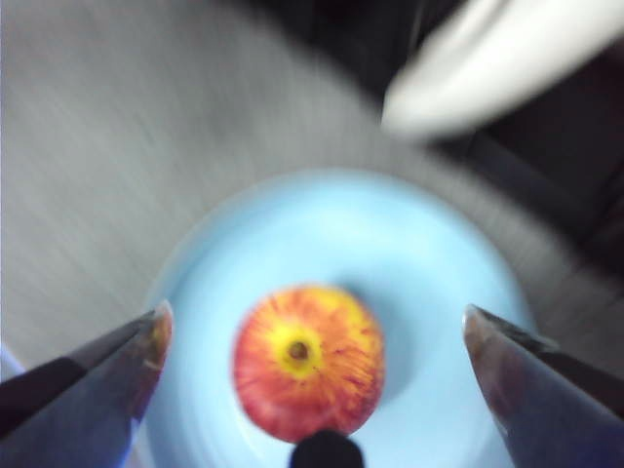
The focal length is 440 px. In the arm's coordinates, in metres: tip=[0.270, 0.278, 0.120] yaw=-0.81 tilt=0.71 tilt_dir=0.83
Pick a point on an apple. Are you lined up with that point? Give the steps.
Apple: pixel (307, 362)
Going straight down, the gripper lands at: (324, 333)
Gap right in the image ≈ -0.008 m
Gap up in the image ≈ -0.011 m
Image right, in the arm's axes = (cos(yaw), sin(yaw)) = (cos(-0.81), sin(-0.81)) = (0.689, -0.724)
Image up, in the arm's axes = (-sin(yaw), cos(yaw)) = (0.724, 0.689)
Move = gap right * image right + gap up * image up = -0.008 * (0.689, -0.724) + (-0.011) * (0.724, 0.689) = (-0.013, -0.002) m
Target = tip + move = (0.270, 0.278) + (-0.013, -0.002) = (0.257, 0.276) m
Length of the move = sqrt((-0.013)^2 + (-0.002)^2) = 0.013 m
Lined up (within 0.02 m)? 0.013 < 0.02, so yes
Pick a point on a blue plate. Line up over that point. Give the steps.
Blue plate: pixel (409, 274)
Going straight down, the gripper lands at: (324, 333)
Gap right in the image ≈ 0.046 m
Gap up in the image ≈ 0.041 m
Image right, in the arm's axes = (cos(yaw), sin(yaw)) = (cos(-0.81), sin(-0.81)) = (0.689, -0.724)
Image up, in the arm's axes = (-sin(yaw), cos(yaw)) = (0.724, 0.689)
Move = gap right * image right + gap up * image up = 0.046 * (0.689, -0.724) + 0.041 * (0.724, 0.689) = (0.061, -0.005) m
Target = tip + move = (0.270, 0.278) + (0.061, -0.005) = (0.331, 0.273) m
Length of the move = sqrt(0.061^2 + (-0.005)^2) = 0.061 m
Lined up before moving (within 0.02 m)? 0.061 >= 0.02, so no
